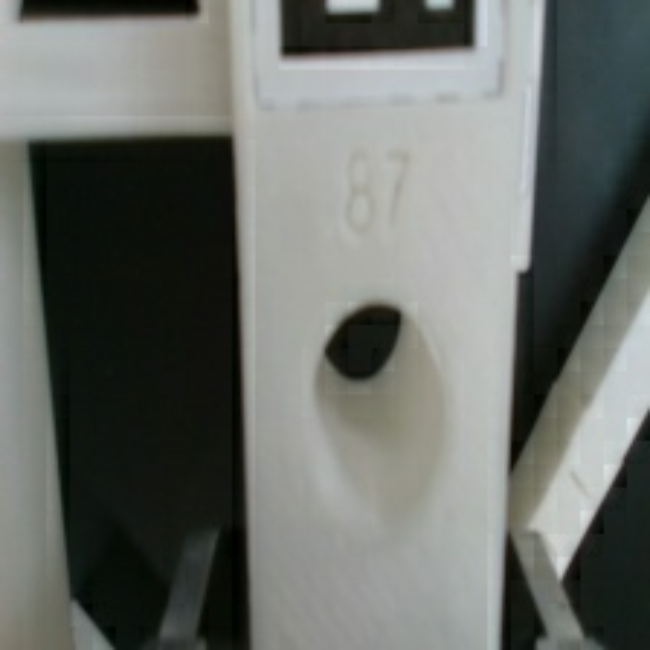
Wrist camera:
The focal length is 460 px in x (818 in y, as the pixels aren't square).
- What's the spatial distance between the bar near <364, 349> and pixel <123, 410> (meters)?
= 0.122
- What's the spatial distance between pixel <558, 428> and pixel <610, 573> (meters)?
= 0.066
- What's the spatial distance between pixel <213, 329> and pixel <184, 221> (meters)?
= 0.032
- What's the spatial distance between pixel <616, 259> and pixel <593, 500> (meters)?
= 0.068
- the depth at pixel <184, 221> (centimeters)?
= 21.9
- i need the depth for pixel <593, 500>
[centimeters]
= 19.8
